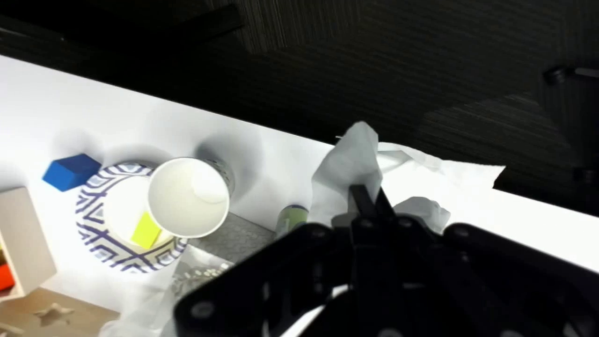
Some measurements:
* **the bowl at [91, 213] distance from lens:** 470 mm
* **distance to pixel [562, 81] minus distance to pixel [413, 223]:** 1066 mm
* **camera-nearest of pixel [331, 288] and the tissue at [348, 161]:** pixel [331, 288]
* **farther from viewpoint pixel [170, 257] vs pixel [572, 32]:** pixel [572, 32]
